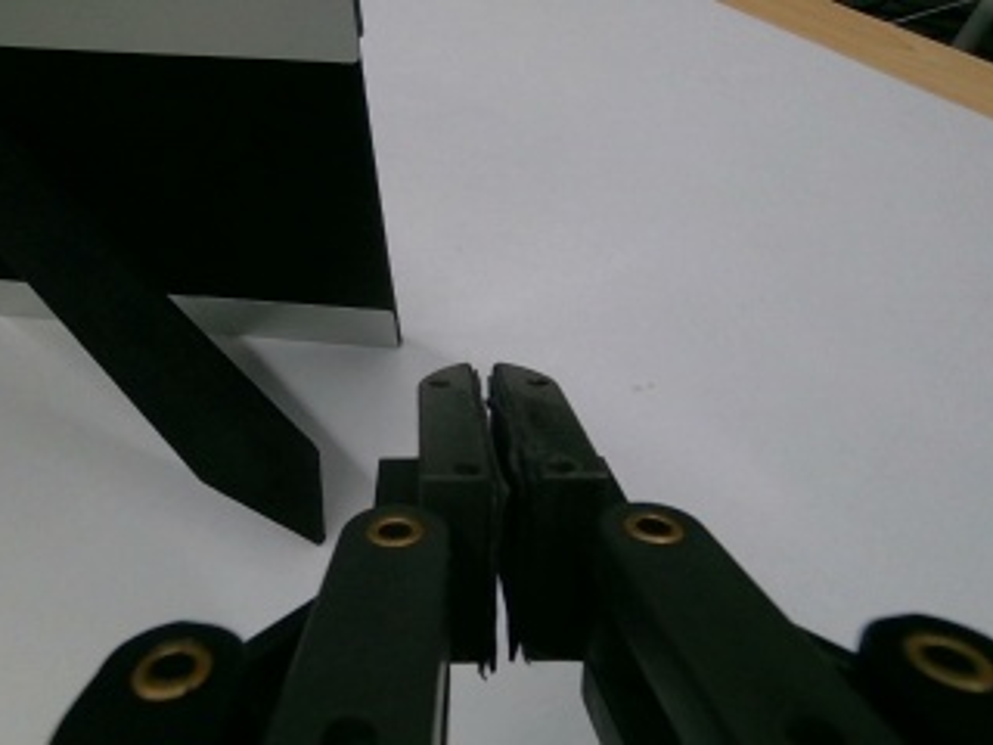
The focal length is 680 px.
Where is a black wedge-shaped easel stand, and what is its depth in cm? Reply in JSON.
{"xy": [249, 454], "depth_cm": 17.3}
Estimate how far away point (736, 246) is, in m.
0.283
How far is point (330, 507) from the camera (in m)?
0.217
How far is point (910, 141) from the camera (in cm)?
32.2
